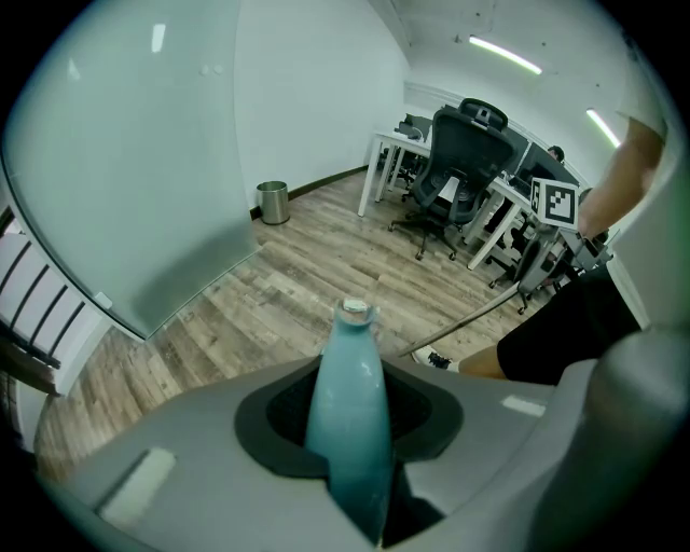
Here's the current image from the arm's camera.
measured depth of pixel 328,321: 30.7 in
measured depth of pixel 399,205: 73.5 in
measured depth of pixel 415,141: 35.7 in
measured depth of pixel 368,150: 96.2 in
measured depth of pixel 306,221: 51.6 in
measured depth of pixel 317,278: 37.0 in
